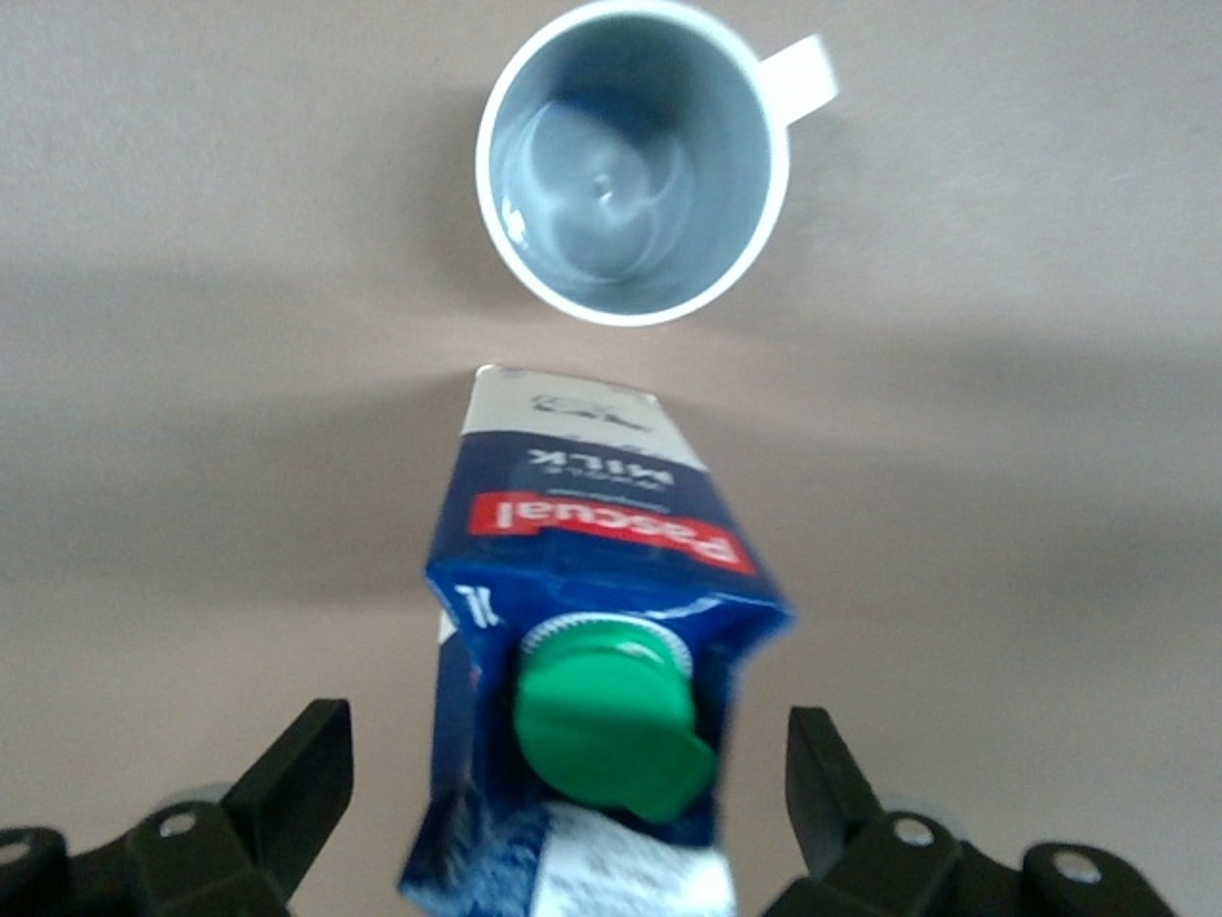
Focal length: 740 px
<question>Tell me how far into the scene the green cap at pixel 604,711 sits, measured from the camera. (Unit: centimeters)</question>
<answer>13 cm.</answer>
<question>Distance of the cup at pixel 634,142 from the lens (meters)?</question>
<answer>0.28 m.</answer>
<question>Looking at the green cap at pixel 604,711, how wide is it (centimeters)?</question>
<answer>3 cm.</answer>
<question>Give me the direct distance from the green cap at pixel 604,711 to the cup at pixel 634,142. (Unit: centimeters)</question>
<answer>22 cm.</answer>
